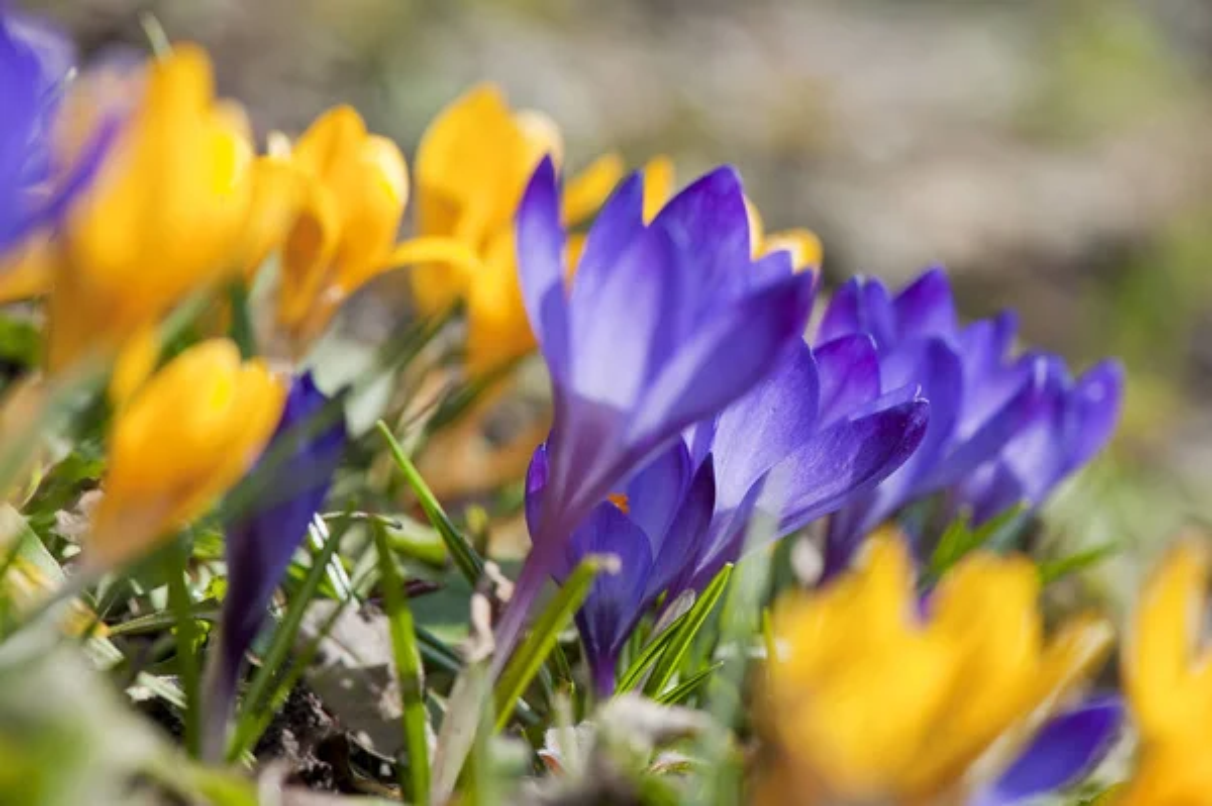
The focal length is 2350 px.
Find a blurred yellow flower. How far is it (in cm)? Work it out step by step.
Location: (148, 211)
Edge pixels: (59, 368), (209, 61)
Apparent size = sqrt((209 - 59)^2 + (368 - 61)^2) = 342 px
Real size ≈ 4.2 cm
Distance from the camera = focal length * real size / apparent size = 2350 * 4.2 / 342 = 28.9 cm
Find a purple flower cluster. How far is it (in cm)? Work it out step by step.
Location: (758, 405)
Edge pixels: (558, 405), (1116, 405)
Apparent size = 1116 - 558 = 558 px
Real size ≈ 8.7 cm
Distance from the camera = focal length * real size / apparent size = 2350 * 8.7 / 558 = 36.6 cm
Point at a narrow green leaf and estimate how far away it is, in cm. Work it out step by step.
Location: (283, 641)
Edge pixels: (229, 760), (346, 522)
Apparent size = sqrt((346 - 229)^2 + (760 - 522)^2) = 265 px
Real size ≈ 4.0 cm
Distance from the camera = focal length * real size / apparent size = 2350 * 4.0 / 265 = 35.5 cm
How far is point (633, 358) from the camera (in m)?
0.335
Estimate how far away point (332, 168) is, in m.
0.450
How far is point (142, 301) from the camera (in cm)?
29.3
